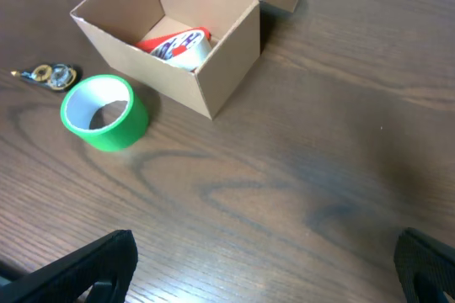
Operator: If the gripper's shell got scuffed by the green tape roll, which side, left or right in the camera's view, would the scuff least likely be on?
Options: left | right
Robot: right
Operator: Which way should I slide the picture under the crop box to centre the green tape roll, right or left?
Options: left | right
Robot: right
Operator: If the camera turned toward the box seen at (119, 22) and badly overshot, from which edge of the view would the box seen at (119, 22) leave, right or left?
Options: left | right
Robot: right
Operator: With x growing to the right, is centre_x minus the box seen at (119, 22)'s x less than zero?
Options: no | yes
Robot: no
